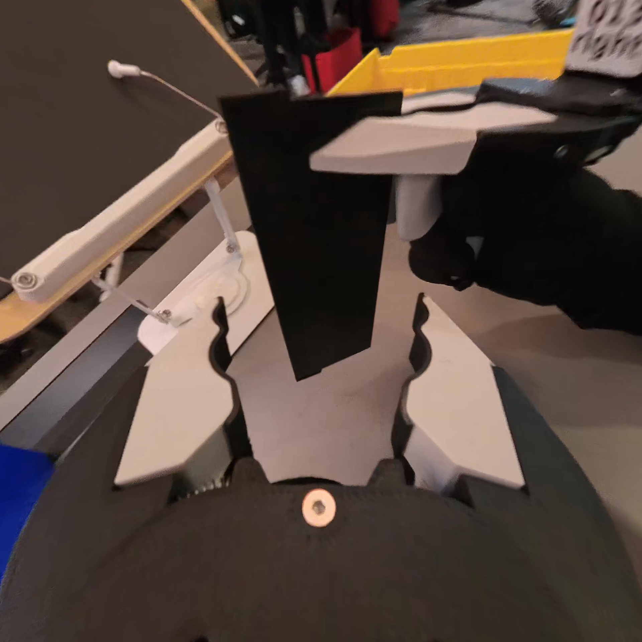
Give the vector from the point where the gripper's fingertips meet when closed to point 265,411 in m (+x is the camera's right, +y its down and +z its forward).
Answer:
(-0.058, 0.110, 0.130)

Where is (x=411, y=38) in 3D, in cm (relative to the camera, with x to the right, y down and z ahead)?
(80.0, -249.1, 237.3)

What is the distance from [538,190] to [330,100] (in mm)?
108

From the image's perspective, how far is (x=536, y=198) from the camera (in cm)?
13.4

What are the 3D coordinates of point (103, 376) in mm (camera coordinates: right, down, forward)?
(-294, 75, 364)

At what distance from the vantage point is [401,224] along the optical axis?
140 millimetres

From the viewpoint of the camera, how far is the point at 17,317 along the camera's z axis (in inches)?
7.73

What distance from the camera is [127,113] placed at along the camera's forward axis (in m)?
0.222

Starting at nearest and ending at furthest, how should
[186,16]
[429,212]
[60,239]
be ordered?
[429,212] < [60,239] < [186,16]

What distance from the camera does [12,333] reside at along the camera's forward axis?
0.195m

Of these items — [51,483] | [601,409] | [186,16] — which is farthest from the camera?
[186,16]

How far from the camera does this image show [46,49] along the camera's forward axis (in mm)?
205

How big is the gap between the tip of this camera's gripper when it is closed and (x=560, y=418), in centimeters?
22.3

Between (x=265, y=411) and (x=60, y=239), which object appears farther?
(x=265, y=411)

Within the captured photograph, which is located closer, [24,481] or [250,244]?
[24,481]

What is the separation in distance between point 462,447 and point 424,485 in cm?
1.5

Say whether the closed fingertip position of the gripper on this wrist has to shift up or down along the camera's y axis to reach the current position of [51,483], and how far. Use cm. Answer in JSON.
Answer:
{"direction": "down", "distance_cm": 5.0}

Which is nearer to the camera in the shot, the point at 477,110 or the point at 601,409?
the point at 477,110

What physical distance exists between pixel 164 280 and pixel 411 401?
1.517 ft

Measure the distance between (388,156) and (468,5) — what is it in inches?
152.53

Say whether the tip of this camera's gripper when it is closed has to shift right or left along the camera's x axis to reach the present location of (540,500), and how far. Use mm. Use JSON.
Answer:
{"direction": "right", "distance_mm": 44}

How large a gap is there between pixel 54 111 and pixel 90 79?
0.039 metres

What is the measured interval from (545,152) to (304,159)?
9.5 centimetres

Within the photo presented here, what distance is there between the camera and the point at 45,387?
38.3 cm

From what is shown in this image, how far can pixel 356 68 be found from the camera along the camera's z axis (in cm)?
40.5

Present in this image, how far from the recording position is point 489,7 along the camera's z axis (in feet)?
7.596

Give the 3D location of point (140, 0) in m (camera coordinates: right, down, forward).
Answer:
(-0.153, -0.273, 0.229)
